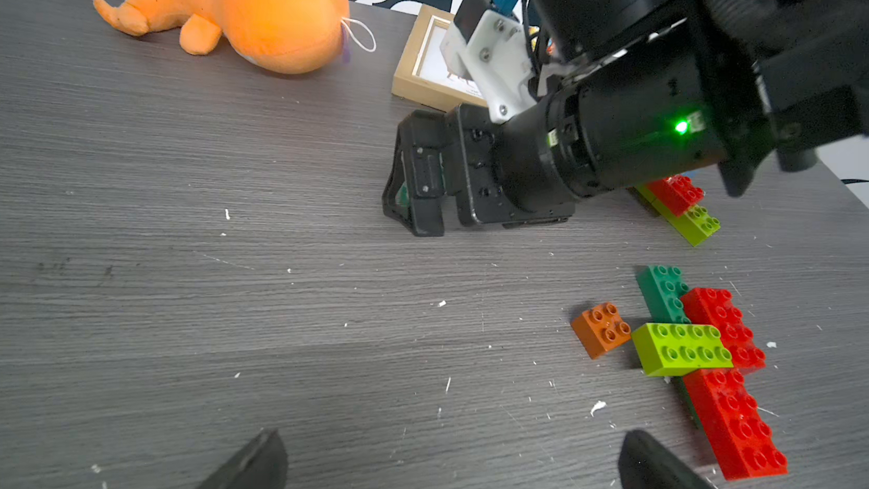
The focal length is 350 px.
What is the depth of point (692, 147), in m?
0.140
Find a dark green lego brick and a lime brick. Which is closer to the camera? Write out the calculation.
Dark green lego brick: at (661, 281), depth ~ 31.8 cm
Lime brick: at (678, 348), depth ~ 25.6 cm
Comparison: 25.6 < 31.8
Closer to the camera: lime brick
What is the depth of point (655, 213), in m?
0.401
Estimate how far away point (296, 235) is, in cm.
27.1
